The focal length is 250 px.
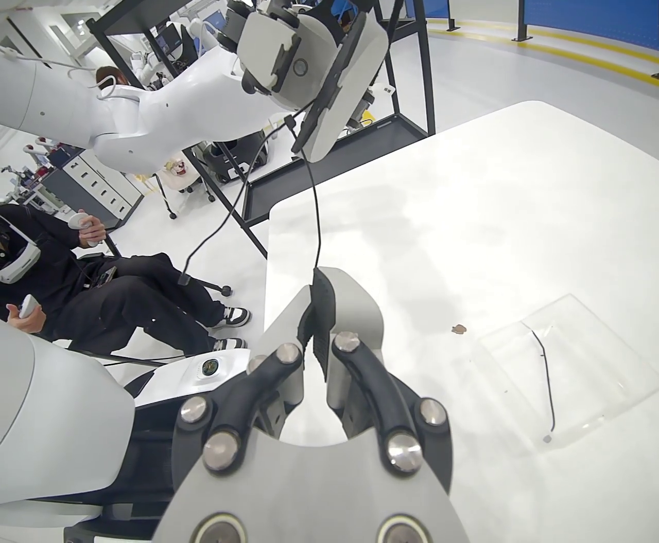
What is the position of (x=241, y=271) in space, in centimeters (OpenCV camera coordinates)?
(-40.7, 2.5, 127.4)

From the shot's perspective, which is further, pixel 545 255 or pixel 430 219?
pixel 430 219

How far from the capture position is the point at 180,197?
2.11 metres

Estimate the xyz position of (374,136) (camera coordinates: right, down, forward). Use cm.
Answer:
(20.1, -49.9, 93.3)

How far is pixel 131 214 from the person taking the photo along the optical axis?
2306 mm

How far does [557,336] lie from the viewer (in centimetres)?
22.4

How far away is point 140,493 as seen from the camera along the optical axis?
0.51 m

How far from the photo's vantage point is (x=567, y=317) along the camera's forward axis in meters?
0.23

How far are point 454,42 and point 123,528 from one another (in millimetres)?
4160

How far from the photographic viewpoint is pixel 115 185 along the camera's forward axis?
2218 millimetres

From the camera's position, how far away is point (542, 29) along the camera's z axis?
1.88 m

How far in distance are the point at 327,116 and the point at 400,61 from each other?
3382 millimetres

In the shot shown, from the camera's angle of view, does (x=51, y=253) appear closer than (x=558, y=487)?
No

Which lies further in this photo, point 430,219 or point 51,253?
point 51,253

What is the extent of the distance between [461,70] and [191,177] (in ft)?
7.96

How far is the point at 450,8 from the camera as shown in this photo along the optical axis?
272.9cm

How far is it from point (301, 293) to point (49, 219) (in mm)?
1143

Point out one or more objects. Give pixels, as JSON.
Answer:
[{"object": "black zip tie", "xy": [318, 215]}]
